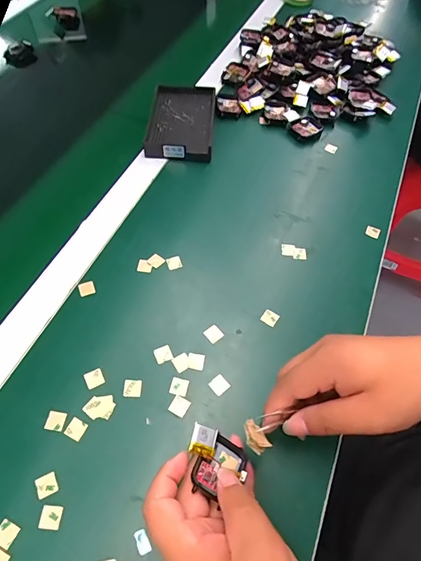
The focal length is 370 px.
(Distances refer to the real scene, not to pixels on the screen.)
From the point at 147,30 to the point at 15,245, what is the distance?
3.751 feet

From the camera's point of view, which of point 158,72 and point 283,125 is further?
point 158,72

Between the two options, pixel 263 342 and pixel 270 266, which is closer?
pixel 263 342

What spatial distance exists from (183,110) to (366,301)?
0.37 meters

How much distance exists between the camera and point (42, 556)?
26.7 centimetres

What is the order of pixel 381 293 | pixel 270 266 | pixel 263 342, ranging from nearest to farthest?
pixel 263 342, pixel 270 266, pixel 381 293

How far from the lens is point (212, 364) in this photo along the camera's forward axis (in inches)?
13.88

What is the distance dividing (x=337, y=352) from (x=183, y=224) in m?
0.25

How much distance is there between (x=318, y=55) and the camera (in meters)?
0.60

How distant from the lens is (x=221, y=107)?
0.55 metres

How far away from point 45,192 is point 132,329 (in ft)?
1.11

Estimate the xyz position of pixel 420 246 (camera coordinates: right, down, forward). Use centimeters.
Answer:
(79.9, -12.9, 140.8)

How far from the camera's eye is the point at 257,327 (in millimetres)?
377

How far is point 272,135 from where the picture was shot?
1.772ft

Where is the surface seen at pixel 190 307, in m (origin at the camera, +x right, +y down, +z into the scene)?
(-0.021, 0.028, 0.385)

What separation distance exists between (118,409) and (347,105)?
1.747 ft

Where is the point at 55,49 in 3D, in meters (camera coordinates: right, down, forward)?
(-0.516, -0.770, 1.244)

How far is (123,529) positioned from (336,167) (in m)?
0.48

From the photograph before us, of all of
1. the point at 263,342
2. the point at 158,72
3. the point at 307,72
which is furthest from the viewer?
the point at 158,72

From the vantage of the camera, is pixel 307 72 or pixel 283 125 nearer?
pixel 283 125

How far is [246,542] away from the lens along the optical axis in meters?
0.21

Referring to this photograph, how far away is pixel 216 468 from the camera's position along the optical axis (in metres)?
0.27

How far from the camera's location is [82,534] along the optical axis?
0.28 m
